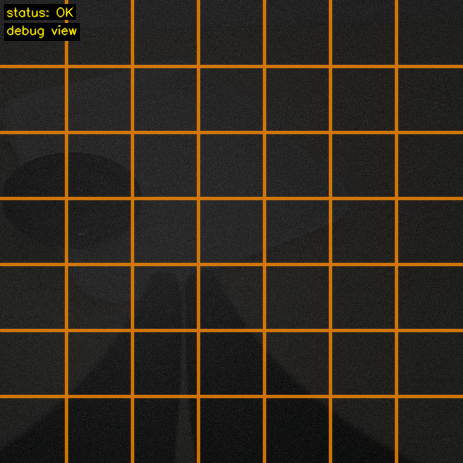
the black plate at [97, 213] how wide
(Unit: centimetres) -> 9.0 cm
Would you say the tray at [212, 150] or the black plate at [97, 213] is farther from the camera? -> the tray
